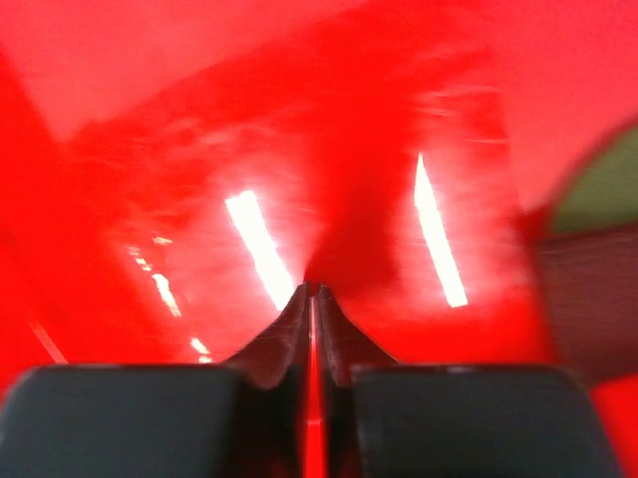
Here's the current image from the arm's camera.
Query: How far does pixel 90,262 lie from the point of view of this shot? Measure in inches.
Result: 6.5 in
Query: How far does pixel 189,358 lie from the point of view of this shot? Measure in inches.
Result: 7.0 in
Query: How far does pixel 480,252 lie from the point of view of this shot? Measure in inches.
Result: 5.6 in
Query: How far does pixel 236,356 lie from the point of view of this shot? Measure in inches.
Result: 3.2 in
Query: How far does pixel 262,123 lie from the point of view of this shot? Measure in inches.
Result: 5.3 in
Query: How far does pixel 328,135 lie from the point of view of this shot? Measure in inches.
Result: 5.2 in
